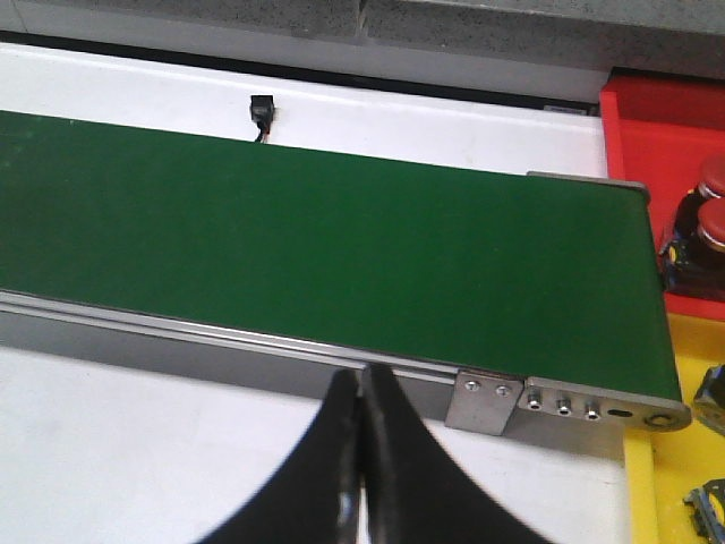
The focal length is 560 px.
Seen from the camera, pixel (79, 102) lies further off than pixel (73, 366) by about seventeen centimetres.
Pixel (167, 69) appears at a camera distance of fifty-seven centimetres.
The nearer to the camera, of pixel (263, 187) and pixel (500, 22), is pixel (263, 187).
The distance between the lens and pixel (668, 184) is forty-six centimetres.
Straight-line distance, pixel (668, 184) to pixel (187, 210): thirty-eight centimetres.
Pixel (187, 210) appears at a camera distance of thirty-five centimetres.
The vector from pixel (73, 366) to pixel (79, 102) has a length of twenty-nine centimetres.
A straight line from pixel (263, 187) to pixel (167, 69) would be twenty-eight centimetres long.
